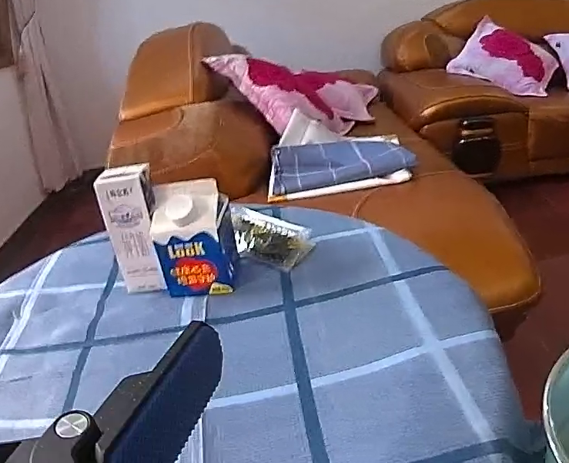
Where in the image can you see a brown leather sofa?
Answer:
<436, 225>
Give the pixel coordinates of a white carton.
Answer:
<127, 228>
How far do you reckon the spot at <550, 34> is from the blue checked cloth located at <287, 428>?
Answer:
2.626 metres
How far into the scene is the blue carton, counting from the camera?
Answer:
0.468 metres
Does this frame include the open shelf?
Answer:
no
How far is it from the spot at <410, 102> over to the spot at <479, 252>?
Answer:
1.176 metres
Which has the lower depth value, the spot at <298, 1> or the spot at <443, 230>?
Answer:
the spot at <443, 230>
